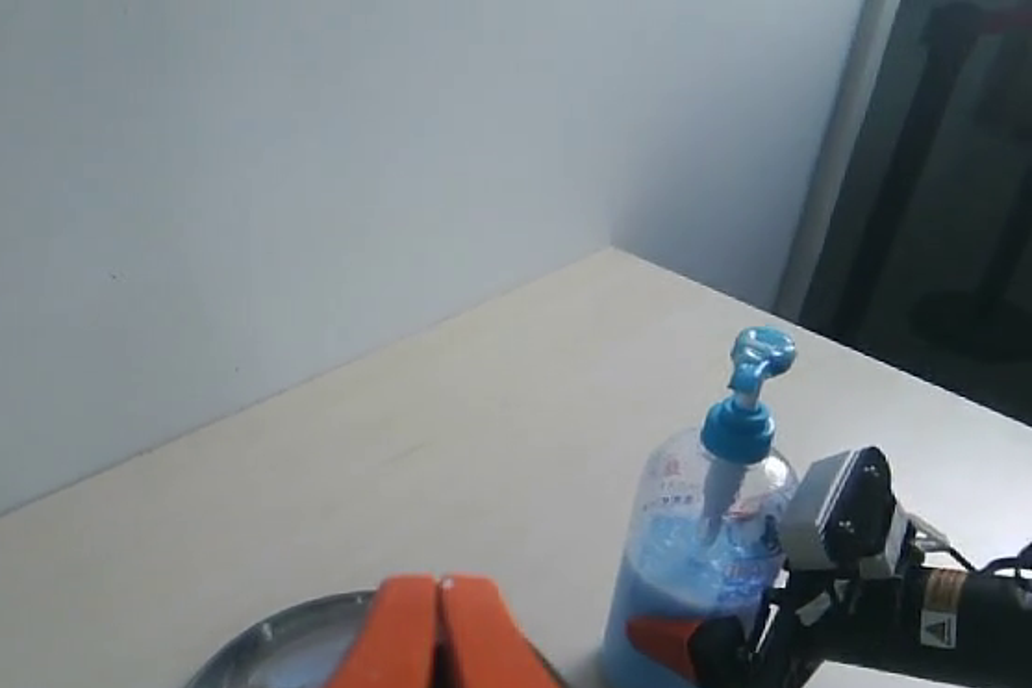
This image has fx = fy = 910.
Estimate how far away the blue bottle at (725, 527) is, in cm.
51.1
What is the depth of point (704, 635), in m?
0.489
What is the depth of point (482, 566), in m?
0.675
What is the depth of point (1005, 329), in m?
2.312
